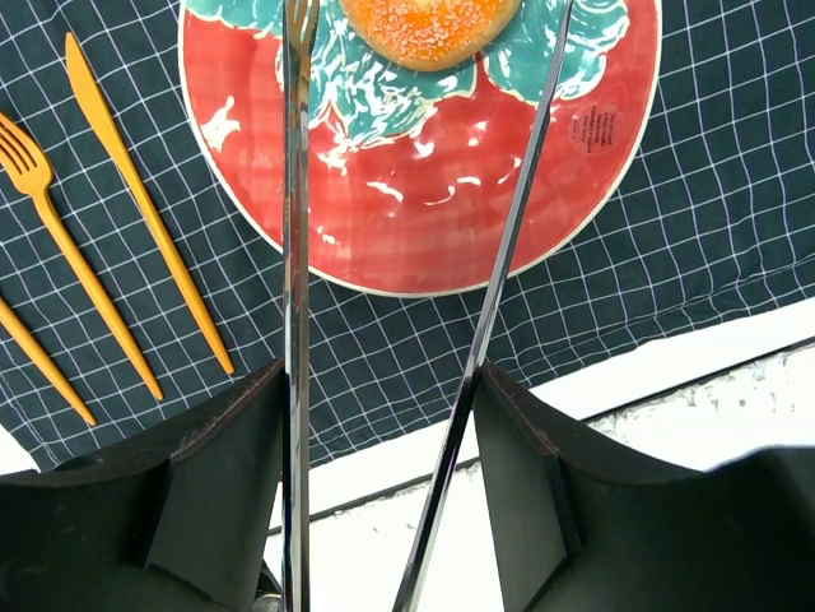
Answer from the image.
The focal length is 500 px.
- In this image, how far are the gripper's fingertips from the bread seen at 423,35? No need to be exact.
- 144 mm
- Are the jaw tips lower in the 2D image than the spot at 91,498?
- no
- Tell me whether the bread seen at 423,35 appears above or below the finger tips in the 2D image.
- above
